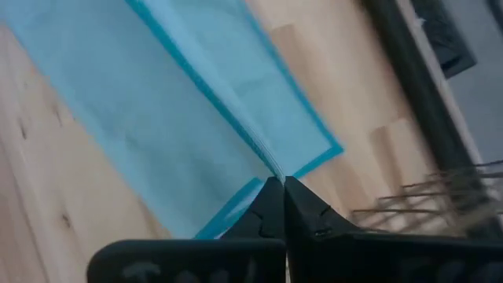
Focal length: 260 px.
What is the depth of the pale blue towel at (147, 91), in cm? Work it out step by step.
True size ≈ 16.4 cm
Edges: (90, 133), (251, 18)
Apparent size = √((251 - 90)² + (133 - 18)²) = 198 px
Distance from the camera = focal length · true size / apparent size = 260 · 16.4 / 198 = 21.5 cm
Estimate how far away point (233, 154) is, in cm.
20.6
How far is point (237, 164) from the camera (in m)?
0.21
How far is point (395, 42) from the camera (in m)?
0.22
